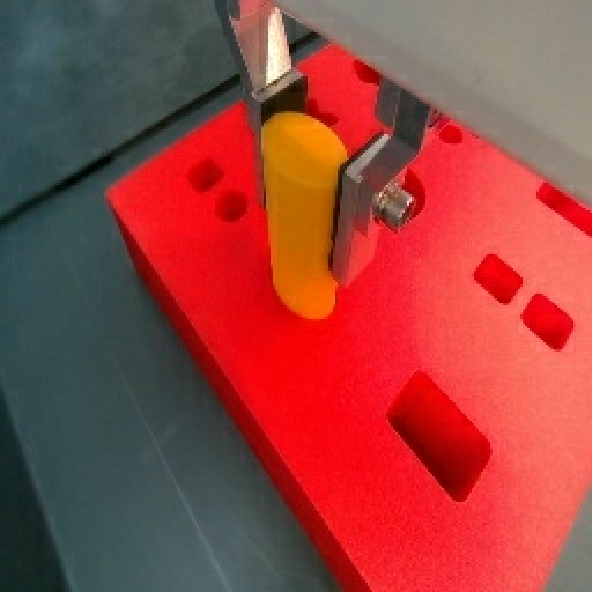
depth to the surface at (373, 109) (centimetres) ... 23
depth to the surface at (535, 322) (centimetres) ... 17
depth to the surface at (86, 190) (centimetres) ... 27
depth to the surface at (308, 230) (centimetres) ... 13
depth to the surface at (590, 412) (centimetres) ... 14
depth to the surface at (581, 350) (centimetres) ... 15
